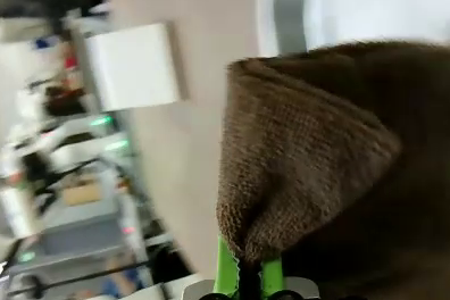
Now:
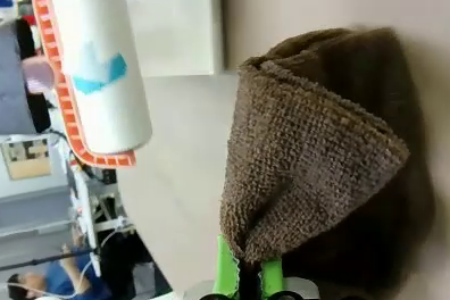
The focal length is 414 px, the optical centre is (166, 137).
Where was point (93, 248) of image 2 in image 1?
[144, 261]
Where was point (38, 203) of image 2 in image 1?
[91, 229]
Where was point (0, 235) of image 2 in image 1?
[57, 262]
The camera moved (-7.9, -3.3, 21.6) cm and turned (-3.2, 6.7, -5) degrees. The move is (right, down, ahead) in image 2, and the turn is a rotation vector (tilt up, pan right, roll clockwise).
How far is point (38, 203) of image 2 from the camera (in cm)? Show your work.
In image 1: (91, 229)
Lens distortion: too large to triangulate
Depth ≈ 543.4 cm
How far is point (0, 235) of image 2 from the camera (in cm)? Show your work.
In image 1: (57, 262)
Lens distortion: too large to triangulate
Depth ≈ 502.1 cm
